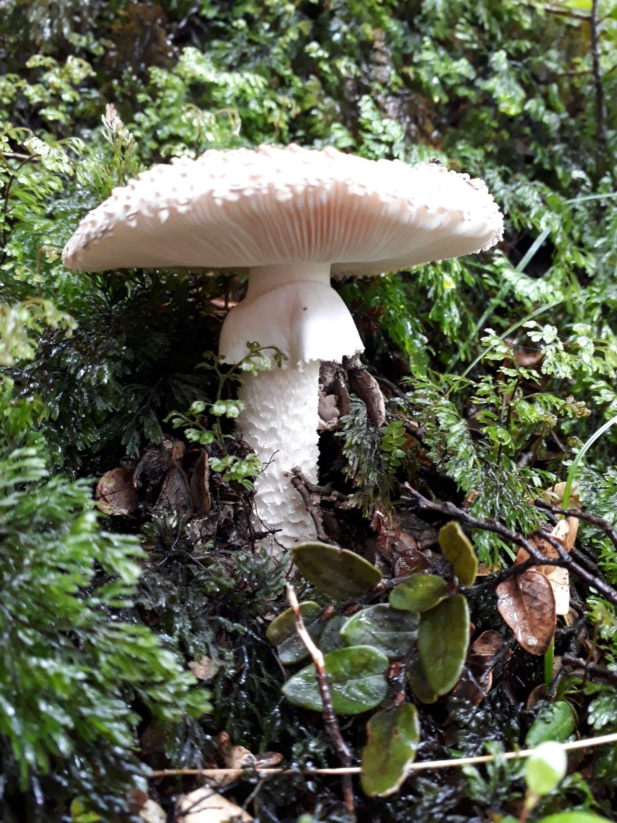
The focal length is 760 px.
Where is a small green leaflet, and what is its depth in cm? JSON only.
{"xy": [343, 681], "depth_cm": 15.8}
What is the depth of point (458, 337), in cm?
27.7
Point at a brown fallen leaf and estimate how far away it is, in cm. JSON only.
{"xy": [550, 551], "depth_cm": 18.6}
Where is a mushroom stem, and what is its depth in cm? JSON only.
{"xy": [287, 388], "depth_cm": 21.7}
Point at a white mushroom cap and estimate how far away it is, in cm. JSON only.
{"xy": [286, 214], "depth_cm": 16.9}
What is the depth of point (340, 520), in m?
0.22
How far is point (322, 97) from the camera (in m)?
0.30
